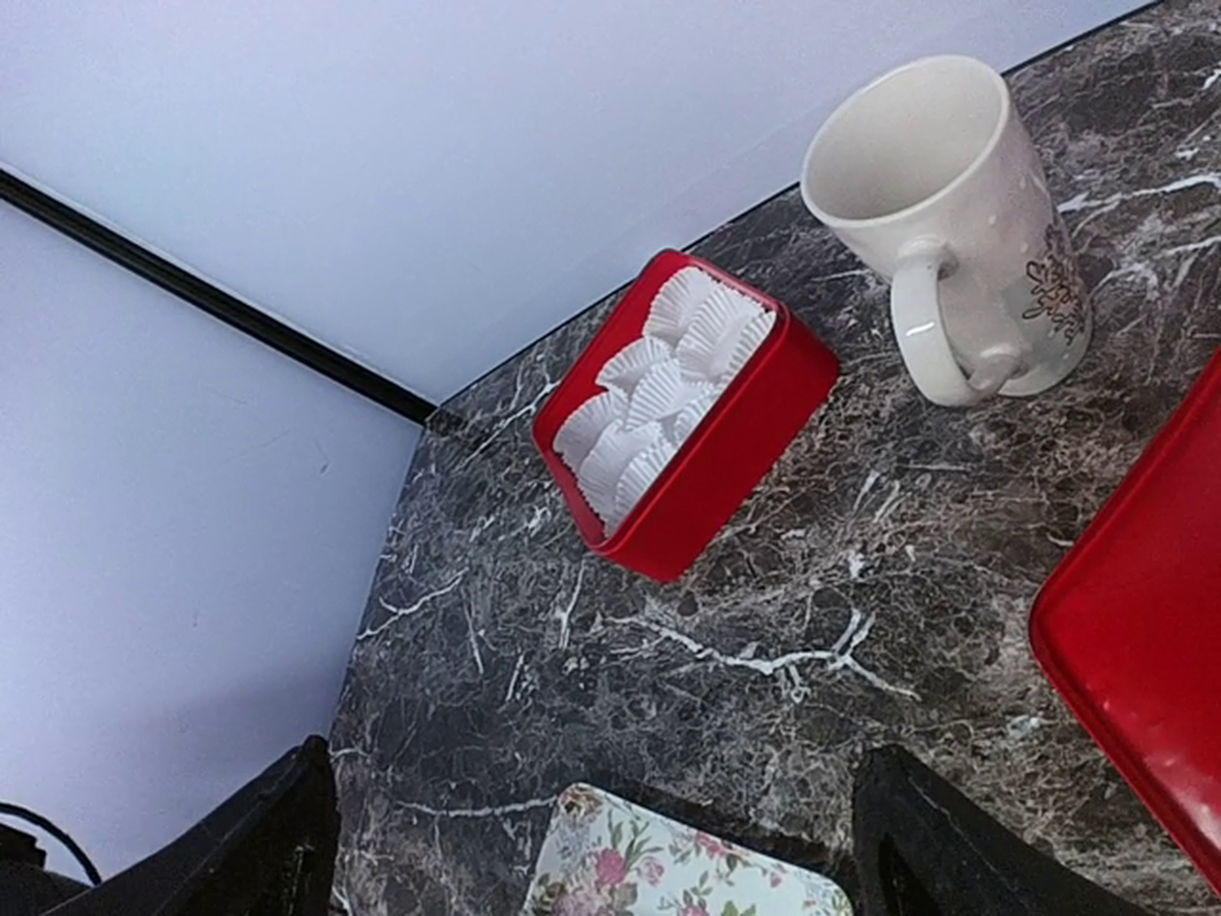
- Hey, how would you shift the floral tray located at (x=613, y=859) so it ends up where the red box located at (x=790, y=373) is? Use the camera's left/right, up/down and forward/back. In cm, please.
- 9.9 cm right, 27.9 cm up, 2.3 cm forward.
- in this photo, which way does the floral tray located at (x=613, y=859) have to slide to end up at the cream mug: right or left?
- Right.
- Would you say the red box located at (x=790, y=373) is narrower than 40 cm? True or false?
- True.
